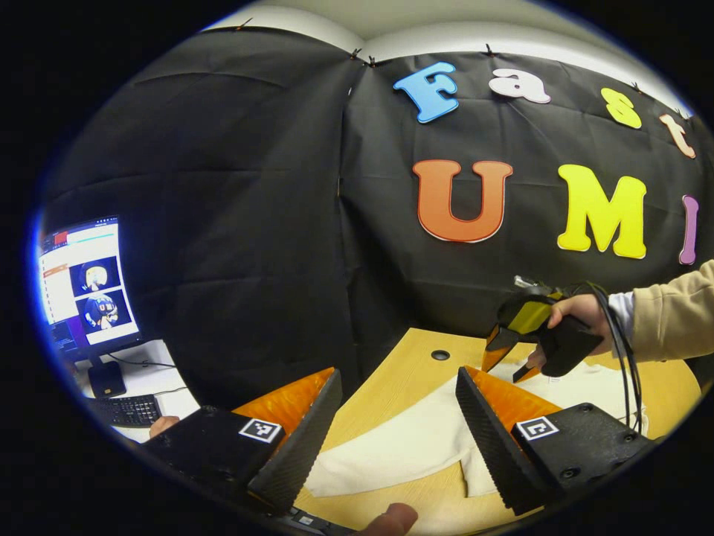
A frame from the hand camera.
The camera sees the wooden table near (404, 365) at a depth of 54.4 cm.
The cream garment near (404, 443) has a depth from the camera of 28.8 cm.
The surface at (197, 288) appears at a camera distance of 58.6 cm.
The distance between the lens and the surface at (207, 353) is 62.8 cm.
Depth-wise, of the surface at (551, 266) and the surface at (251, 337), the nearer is the surface at (551, 266).
